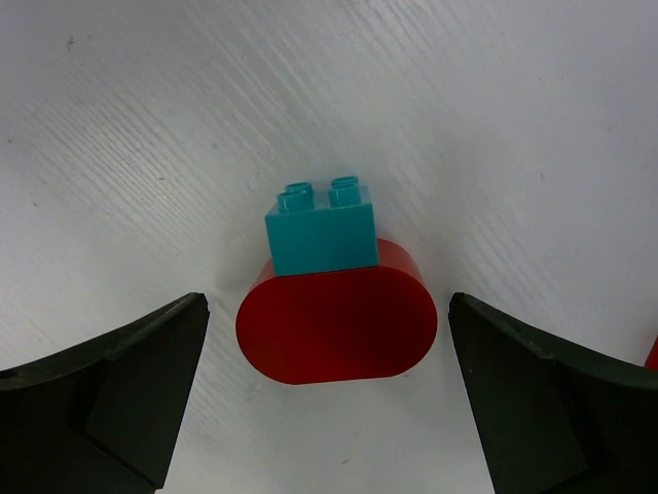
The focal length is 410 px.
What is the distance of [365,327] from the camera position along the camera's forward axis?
4.86 inches

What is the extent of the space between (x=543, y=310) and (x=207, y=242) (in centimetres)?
13.0

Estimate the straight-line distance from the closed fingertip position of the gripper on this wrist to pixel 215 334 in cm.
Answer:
4.9

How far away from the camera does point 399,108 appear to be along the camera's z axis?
135 millimetres

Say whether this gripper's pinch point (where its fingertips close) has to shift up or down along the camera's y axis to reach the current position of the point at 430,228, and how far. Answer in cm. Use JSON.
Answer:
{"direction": "up", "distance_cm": 2.7}

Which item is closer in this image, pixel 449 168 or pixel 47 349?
pixel 449 168

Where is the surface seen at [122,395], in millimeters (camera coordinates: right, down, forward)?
(-46, 34, 91)

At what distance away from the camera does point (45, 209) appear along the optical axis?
0.15 metres

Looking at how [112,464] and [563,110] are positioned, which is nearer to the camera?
[112,464]

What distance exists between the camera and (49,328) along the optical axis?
16.8 centimetres

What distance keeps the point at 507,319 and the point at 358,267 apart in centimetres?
4.3

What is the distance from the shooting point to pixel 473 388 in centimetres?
12.3

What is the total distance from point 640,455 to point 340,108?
0.382ft

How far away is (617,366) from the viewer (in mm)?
78

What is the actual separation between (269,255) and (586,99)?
0.12 meters

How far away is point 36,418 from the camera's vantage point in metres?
0.07

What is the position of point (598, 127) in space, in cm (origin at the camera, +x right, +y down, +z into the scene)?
(9.1, -3.9, 13.3)

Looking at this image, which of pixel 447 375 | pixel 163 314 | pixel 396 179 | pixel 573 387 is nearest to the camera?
pixel 573 387

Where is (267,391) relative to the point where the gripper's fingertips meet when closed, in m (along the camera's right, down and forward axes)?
(-0.024, 0.041, 0.021)

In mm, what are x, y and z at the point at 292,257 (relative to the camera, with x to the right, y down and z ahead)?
(-10, 4, 119)

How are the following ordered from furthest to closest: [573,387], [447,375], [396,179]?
[447,375] > [396,179] > [573,387]

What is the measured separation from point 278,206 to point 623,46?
0.12 meters

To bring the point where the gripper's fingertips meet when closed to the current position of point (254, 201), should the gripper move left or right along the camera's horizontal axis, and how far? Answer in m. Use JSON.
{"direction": "left", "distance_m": 0.026}

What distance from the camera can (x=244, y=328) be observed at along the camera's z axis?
12.6 centimetres

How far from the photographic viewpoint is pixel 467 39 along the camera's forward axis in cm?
12.8

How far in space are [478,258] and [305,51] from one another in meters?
0.09

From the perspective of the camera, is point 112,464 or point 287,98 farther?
point 287,98
